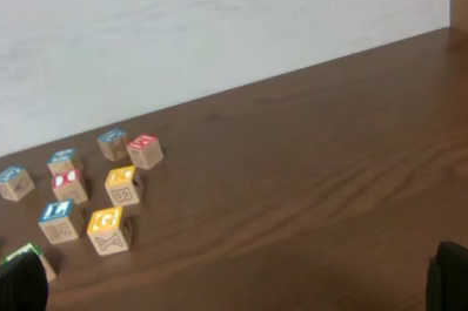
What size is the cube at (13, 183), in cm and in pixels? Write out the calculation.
Real size ≈ 3.9 cm
Edge pixels: (4, 170), (23, 196)
Size in pixels = √((23 - 4)² + (196 - 170)²) = 32 px
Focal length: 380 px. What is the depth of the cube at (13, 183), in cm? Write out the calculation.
Distance = focal length · real size / size in pixels = 380 · 3.9 / 32 = 46.3 cm
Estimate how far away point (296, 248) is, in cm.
31.8
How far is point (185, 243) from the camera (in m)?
0.349
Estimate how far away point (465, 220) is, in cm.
30.7
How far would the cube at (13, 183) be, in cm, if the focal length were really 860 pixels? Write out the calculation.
Distance = focal length · real size / size in pixels = 860 · 3.9 / 32 = 104.8 cm
